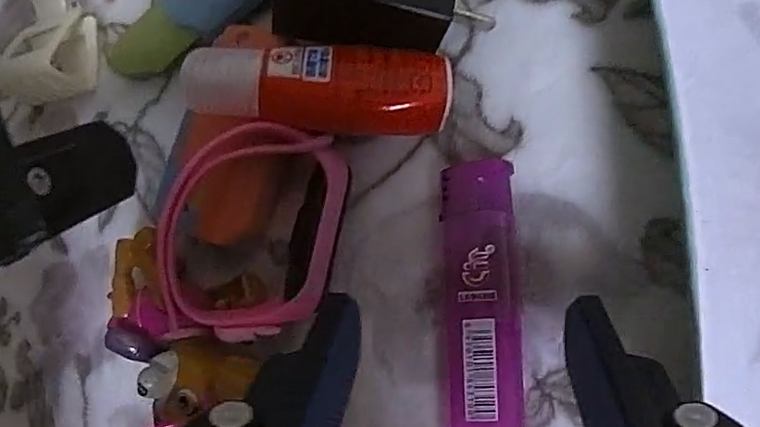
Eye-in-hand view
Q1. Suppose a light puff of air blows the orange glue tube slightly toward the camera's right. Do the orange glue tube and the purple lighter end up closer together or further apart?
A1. closer together

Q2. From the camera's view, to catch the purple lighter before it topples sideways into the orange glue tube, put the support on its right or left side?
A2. left

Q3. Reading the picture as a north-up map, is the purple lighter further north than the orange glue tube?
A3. no

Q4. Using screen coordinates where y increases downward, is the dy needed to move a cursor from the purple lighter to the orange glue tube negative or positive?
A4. negative

